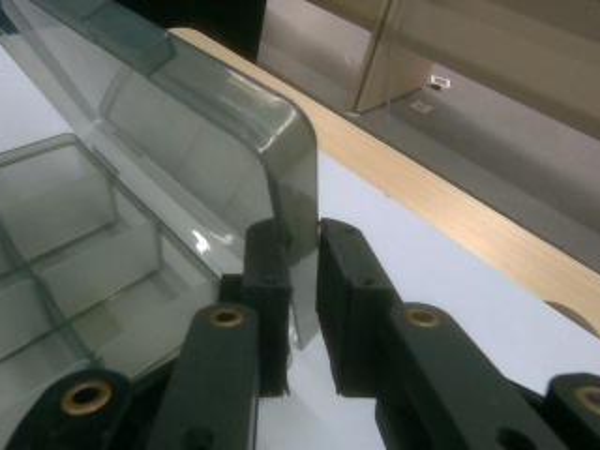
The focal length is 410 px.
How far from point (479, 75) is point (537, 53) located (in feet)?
0.598

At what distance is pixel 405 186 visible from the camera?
0.384m

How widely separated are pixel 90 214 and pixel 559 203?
1784 millimetres

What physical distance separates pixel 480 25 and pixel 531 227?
2.295 feet

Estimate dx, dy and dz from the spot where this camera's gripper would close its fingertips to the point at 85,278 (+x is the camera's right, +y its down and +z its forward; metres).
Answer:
(-0.102, 0.020, 0.076)

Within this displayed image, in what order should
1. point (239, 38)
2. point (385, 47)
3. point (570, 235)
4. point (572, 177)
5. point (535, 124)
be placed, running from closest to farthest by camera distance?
1. point (239, 38)
2. point (570, 235)
3. point (385, 47)
4. point (572, 177)
5. point (535, 124)

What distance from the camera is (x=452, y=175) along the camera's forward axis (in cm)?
162.0

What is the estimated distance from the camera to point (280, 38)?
230.1 centimetres

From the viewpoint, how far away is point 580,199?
1.675 meters

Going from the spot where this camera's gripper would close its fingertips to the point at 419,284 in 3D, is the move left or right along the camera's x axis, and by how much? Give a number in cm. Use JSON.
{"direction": "right", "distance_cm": 7.8}

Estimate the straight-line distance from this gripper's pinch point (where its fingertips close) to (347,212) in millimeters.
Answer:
200

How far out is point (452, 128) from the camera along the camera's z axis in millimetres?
1888

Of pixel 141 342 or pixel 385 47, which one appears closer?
pixel 141 342

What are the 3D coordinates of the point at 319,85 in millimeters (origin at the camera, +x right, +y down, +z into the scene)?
(89, -667, 1962)

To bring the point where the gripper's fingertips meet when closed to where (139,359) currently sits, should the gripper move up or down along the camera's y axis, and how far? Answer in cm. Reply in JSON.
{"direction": "down", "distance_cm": 4.6}

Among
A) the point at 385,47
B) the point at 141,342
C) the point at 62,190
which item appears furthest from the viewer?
the point at 385,47

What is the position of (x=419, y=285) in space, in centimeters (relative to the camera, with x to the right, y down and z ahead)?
(7.6, 3.9, 27.2)

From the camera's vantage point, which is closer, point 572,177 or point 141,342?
point 141,342

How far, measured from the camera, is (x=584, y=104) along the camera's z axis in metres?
1.298

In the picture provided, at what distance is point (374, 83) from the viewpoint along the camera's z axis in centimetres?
174.0

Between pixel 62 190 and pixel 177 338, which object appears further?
pixel 62 190

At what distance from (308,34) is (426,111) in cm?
91.2

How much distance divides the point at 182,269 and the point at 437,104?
204.1 cm

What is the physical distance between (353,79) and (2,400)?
207.2 cm

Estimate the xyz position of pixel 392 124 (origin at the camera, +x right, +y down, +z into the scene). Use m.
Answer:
(0.397, -0.435, 1.812)

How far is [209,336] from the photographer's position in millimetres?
63

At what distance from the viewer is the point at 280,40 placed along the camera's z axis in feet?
7.499
